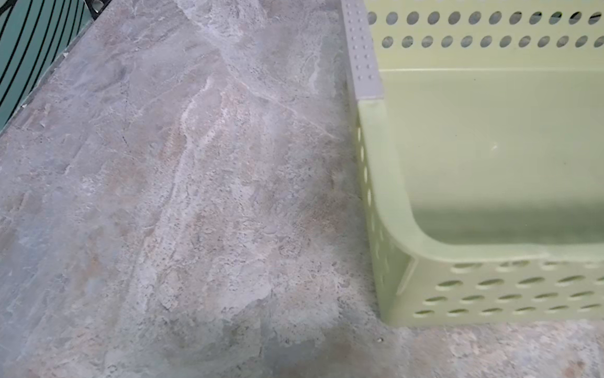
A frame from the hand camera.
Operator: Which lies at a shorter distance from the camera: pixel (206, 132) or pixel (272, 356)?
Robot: pixel (272, 356)
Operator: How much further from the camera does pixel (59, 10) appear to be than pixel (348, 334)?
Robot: 217 millimeters
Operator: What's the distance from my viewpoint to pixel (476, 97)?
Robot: 265 millimeters
